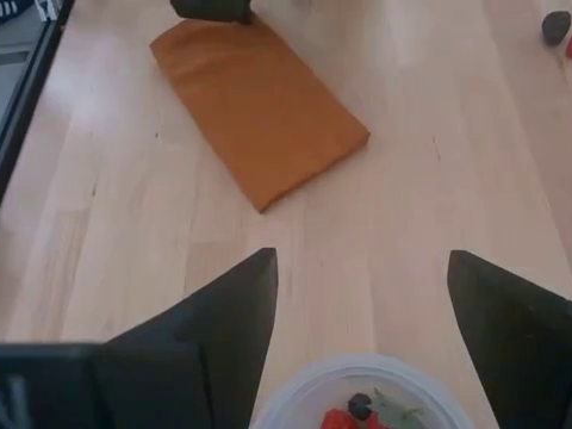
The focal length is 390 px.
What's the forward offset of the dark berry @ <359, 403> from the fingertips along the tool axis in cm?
~8.3 centimeters.
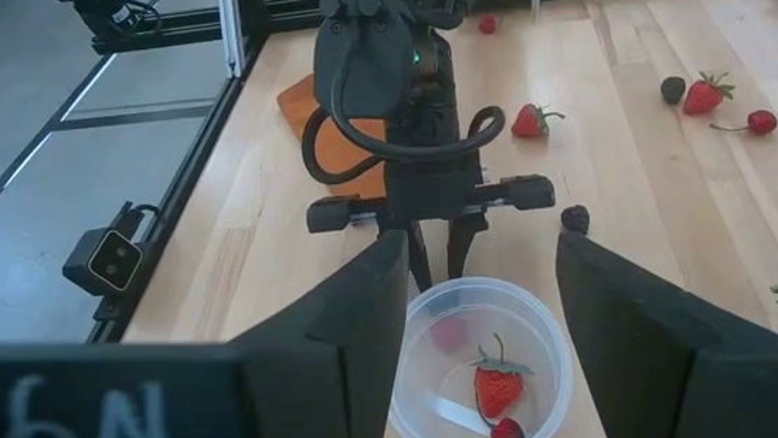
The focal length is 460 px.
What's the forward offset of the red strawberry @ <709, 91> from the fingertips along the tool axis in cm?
~36.1 centimeters.
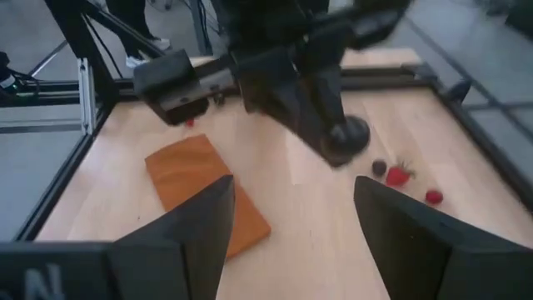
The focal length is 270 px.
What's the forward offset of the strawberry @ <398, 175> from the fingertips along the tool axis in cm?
~28.0 centimeters.
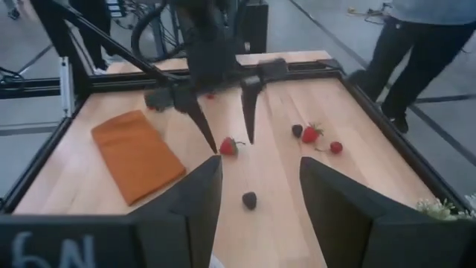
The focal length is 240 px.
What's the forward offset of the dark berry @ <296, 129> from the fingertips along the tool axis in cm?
~39.6 centimeters.
